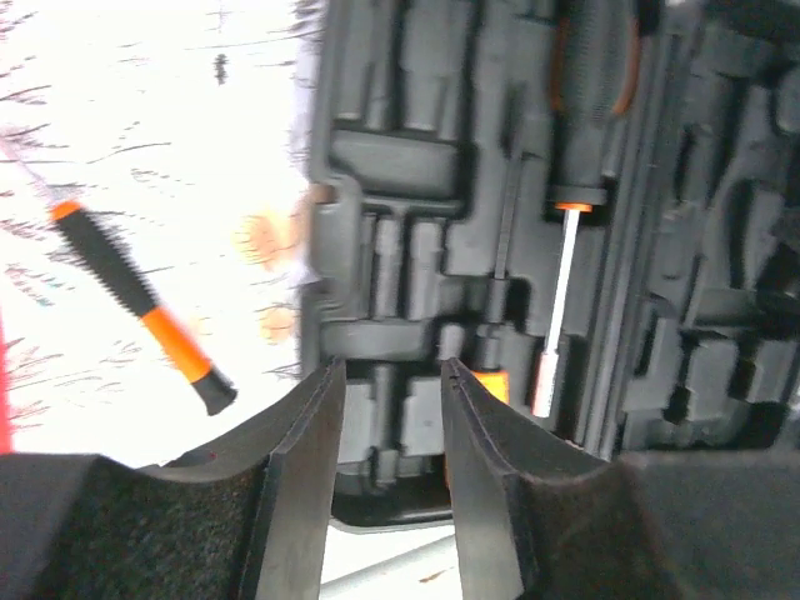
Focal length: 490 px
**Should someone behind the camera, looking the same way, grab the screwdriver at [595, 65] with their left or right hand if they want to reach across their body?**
Left.

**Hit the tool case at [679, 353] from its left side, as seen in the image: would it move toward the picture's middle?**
No.

